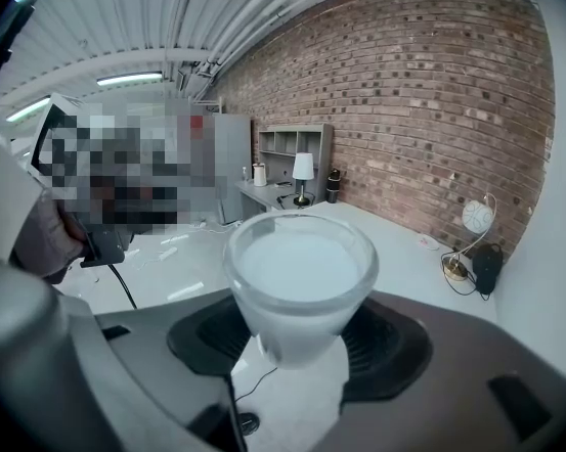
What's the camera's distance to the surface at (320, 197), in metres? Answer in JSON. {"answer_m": 1.24}
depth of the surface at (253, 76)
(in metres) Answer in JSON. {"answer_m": 1.49}
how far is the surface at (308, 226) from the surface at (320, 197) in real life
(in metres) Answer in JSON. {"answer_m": 1.22}
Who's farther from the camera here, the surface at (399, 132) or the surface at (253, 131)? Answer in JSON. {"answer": "surface at (253, 131)"}
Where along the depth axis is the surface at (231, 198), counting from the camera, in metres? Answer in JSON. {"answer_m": 2.06}
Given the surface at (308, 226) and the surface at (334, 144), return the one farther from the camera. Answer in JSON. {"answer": "surface at (334, 144)"}
